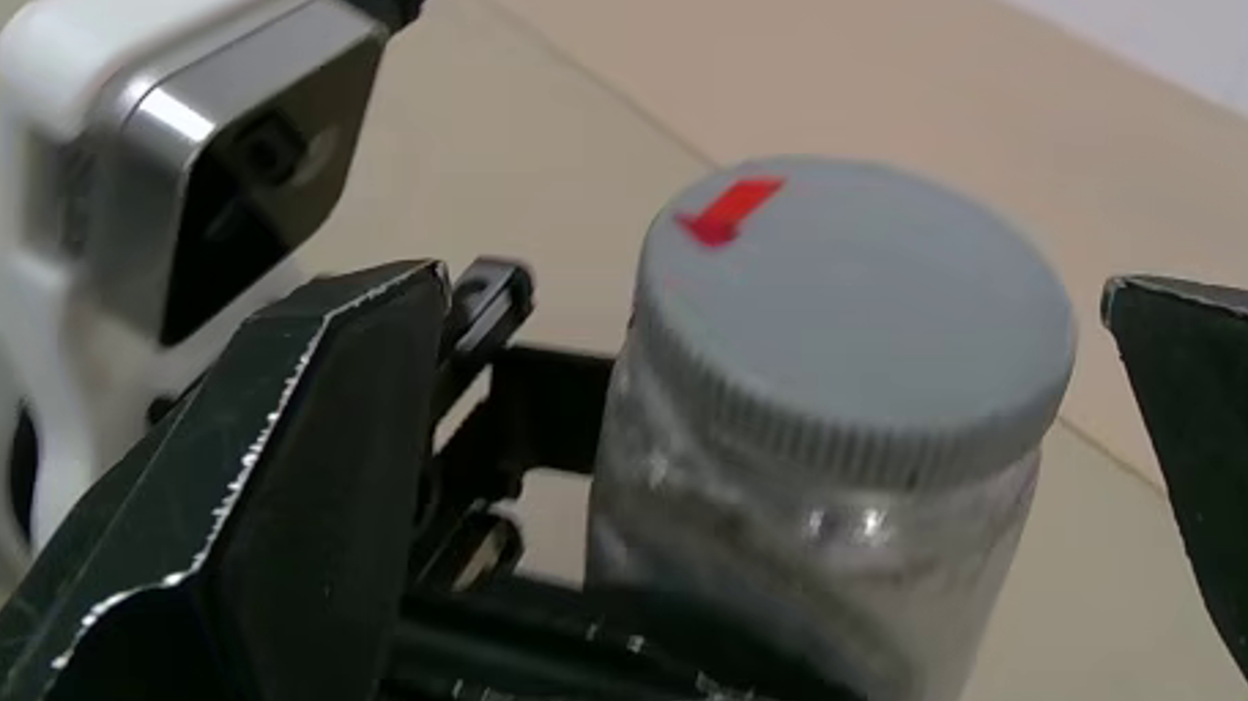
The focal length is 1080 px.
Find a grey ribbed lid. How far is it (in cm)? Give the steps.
Location: (858, 299)
Endpoints: (641, 252), (1061, 392)
Apparent size = √((1061 - 641)² + (392 - 252)²) = 443 px
True size ≈ 5.0 cm
Distance = focal length × true size / apparent size = 1080 × 5.0 / 443 = 12.2 cm
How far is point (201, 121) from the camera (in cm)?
12.9
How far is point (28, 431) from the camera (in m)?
0.171
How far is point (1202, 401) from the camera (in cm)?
8.7
